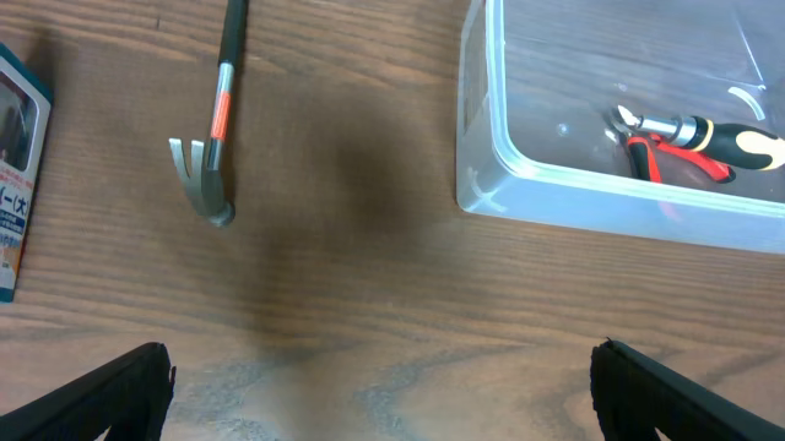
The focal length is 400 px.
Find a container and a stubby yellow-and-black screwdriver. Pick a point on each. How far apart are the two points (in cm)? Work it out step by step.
Container: at (566, 59), depth ≈ 33.4 cm
Stubby yellow-and-black screwdriver: at (737, 145), depth ≈ 28.7 cm
Difference across the image ≈ 13.3 cm
Depth difference = 33.4 − 28.7 = 4.7 cm
Straight-line distance = √(difference across the image² + depth difference²) = √(13.3² + 4.7²) = 14.1 cm
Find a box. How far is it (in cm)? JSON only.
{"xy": [26, 97], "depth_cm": 22.9}
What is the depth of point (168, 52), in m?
0.275
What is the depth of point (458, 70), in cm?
31.3
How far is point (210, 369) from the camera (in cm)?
22.4
